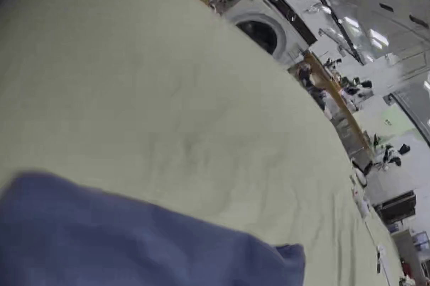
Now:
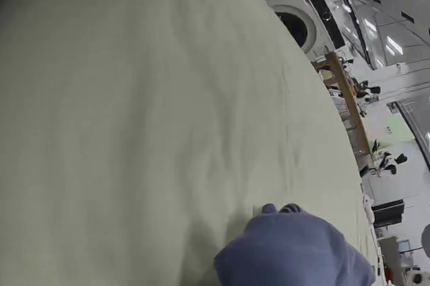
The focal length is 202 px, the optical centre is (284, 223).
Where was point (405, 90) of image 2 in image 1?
[398, 80]
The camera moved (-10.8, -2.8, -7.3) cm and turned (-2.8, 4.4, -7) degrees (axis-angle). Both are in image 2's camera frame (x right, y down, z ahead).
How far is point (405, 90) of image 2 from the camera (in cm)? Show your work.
In image 1: (398, 80)
Lens distortion: too large to triangulate
Depth ≈ 508.7 cm
